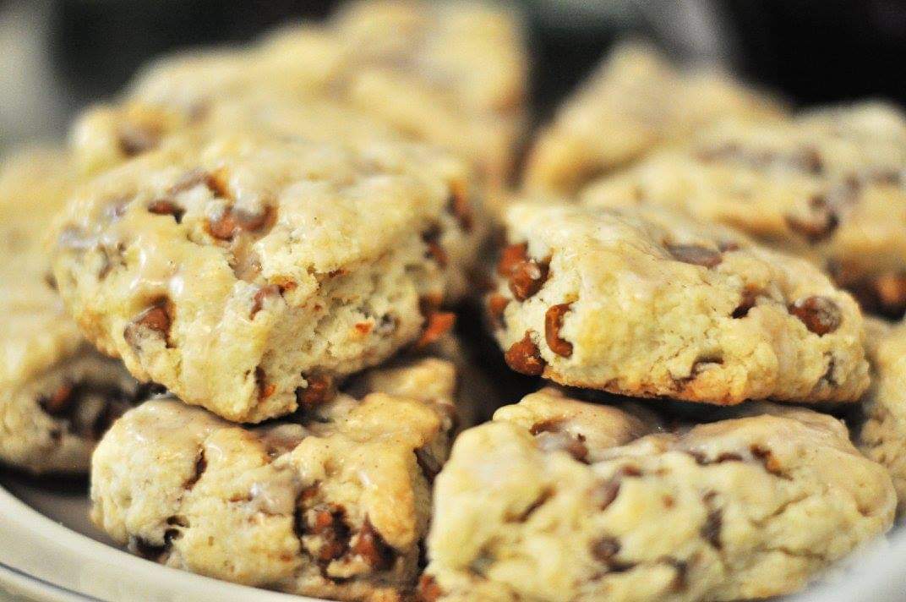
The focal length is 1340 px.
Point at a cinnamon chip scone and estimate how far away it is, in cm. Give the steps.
Position in the image: (263, 265)
Endpoints: (60, 287), (458, 239)
Size in pixels = sqrt((458 - 60)^2 + (287 - 239)^2) = 401 px
Physical size ≈ 7.3 cm
Depth = focal length * physical size / size in pixels = 1340 * 7.3 / 401 = 24.4 cm
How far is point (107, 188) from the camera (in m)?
0.26
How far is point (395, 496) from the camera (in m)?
0.22
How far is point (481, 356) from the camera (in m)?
0.27
